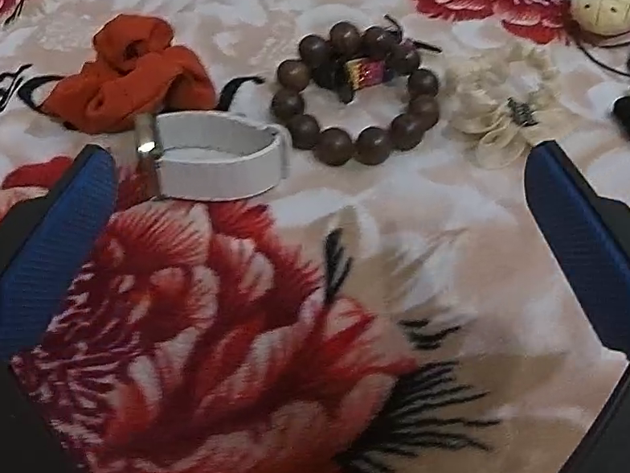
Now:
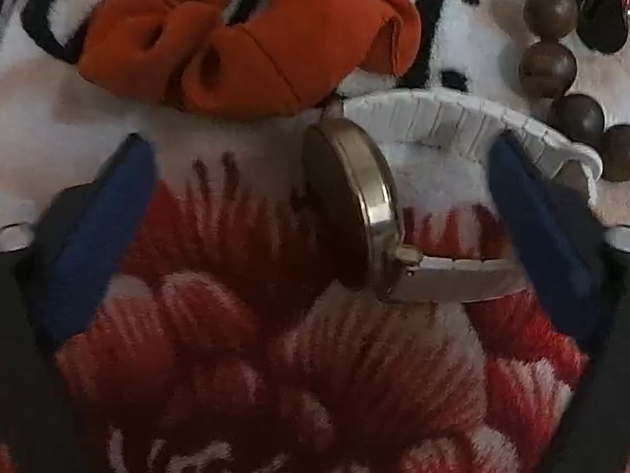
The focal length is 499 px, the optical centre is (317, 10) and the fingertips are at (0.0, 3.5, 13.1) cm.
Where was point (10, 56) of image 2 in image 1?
[8, 110]
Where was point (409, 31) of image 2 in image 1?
[201, 89]
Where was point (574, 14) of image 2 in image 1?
[307, 75]
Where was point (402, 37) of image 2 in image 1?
[195, 89]
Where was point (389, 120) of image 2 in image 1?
[185, 127]
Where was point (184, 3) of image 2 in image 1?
[93, 77]
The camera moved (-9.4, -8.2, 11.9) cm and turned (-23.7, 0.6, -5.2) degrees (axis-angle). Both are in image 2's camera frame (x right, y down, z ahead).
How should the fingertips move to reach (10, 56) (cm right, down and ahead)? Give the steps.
In image 1: (8, 110)
Lens distortion: too large to triangulate
Estimated depth ≈ 14.7 cm
Right of the camera ≈ -10.5 cm
Down from the camera ≈ 1.6 cm
Offset = (right, down, depth) - fingertips = (-10.5, 1.6, 14.7) - (0.0, 3.5, 13.1) = (-10.5, -1.9, 1.6) cm
If I closed now, would that point be between the fingertips? no
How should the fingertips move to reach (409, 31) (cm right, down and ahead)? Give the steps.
In image 1: (201, 89)
Lens distortion: small
Corrected for the turn = (201, 89) rotated by (23.7, -0.6, 5.2) degrees = (195, -132)
Shift in x = 195 - 409 = -214 px
Pixels from centre = 195 - 317 = -122 px
Depth = (focal length * move right - pixels from centre * move ahead) / shift = (499 * (-9.4) - (-122) * 11.9) / (-214) = (-4690.6 - (-1451.8)) / (-214) = -3238.8 / (-214) = 15.1 cm
Right of the camera = (x - centre x) * depth / focal length = (409 - 317) * 15.1 / 499 = 2.8 cm
Down from the camera = (y - centre y) * depth / focal length = (31 - 10) * 15.1 / 499 = 0.6 cm
Offset = (right, down, depth) - fingertips = (2.8, 0.6, 15.1) - (0.0, 3.5, 13.1) = (2.8, -2.9, 2.0) cm
If I closed now, would that point be between the fingertips? no
